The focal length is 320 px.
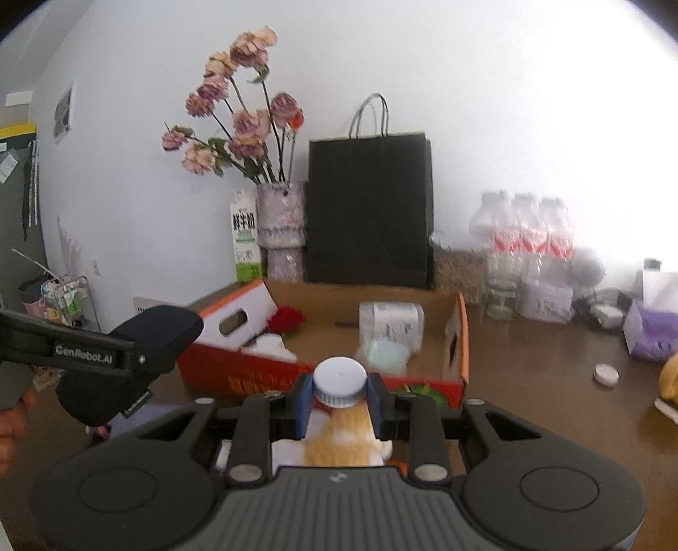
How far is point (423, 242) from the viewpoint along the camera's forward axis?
0.56m

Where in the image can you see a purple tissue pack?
(653, 331)

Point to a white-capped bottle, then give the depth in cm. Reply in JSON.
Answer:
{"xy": [339, 375], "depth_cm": 14.1}

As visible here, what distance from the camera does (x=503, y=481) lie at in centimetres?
4.9

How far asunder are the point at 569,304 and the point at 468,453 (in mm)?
549

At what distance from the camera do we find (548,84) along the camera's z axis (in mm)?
429

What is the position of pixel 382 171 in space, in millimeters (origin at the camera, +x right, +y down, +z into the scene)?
(82, -254, 556)

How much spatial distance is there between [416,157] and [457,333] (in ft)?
1.11

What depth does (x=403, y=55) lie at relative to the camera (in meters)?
0.53

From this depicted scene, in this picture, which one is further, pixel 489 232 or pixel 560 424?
pixel 489 232

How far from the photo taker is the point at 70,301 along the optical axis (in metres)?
1.20

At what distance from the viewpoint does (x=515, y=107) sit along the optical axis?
0.49 m

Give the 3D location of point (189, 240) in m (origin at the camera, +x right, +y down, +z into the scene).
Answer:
(-0.503, -0.218, 0.955)

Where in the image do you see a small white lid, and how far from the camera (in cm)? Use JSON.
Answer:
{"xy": [606, 375], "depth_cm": 30.4}

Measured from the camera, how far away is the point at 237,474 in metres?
0.06

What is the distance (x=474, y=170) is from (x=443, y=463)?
2.162 ft

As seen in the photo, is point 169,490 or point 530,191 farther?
point 530,191

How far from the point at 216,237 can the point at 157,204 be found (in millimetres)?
333

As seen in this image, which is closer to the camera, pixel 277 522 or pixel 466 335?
pixel 277 522

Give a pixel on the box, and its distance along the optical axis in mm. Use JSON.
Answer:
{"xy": [237, 373], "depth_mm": 313}

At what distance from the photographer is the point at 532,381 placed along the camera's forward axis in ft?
1.10
